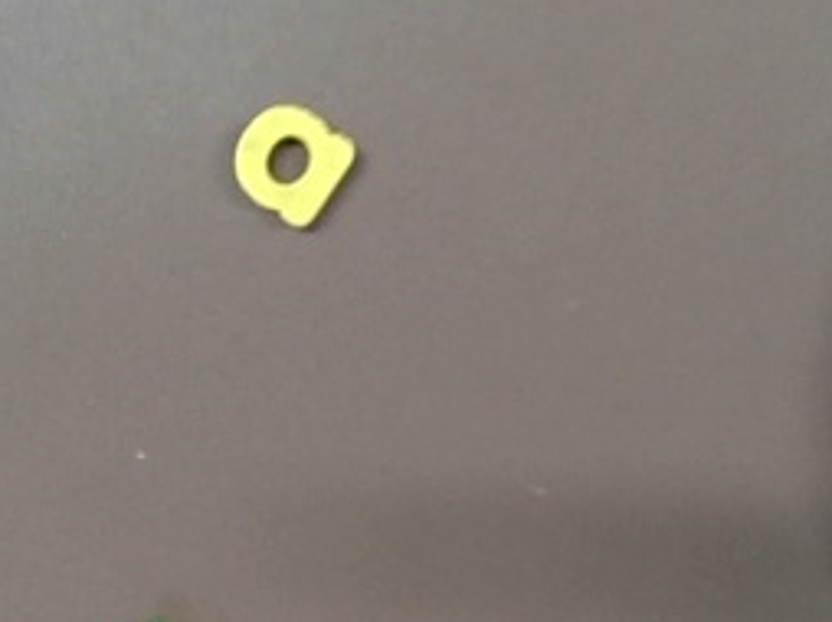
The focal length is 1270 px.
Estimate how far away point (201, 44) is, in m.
0.307
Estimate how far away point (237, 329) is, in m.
0.319
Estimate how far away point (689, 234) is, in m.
0.311
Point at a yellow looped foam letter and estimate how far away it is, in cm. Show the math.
Position in the image: (299, 198)
Opposite edges: (243, 131), (336, 193)
Size in pixels = sqrt((336 - 243)^2 + (193 - 131)^2) = 112 px
Real size: about 2.7 cm
Depth = focal length * real size / size in pixels = 1270 * 2.7 / 112 = 30.6 cm
